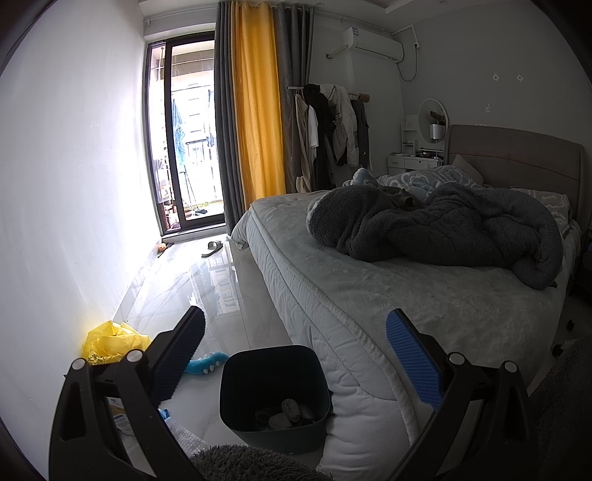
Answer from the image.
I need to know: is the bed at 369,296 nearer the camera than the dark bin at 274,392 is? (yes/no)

yes

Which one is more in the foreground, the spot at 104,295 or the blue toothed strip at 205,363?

the blue toothed strip at 205,363

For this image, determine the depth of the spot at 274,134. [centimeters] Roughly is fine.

about 194 centimeters

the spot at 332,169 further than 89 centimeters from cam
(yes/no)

yes

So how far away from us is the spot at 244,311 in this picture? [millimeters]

about 1090 millimeters

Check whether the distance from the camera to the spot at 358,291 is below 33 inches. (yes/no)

yes

